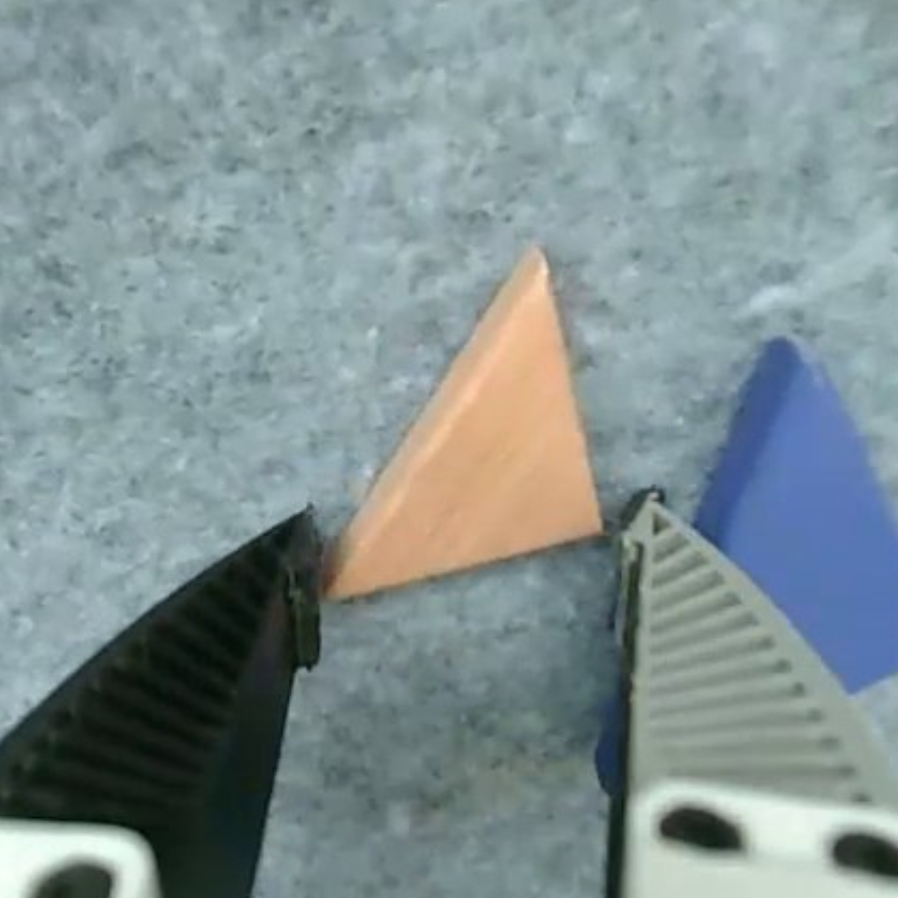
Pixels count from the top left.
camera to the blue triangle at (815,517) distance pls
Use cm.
10.3 cm
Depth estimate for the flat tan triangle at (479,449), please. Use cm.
10.6 cm
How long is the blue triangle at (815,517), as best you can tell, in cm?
3.5 cm
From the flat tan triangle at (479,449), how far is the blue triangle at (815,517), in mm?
36 mm
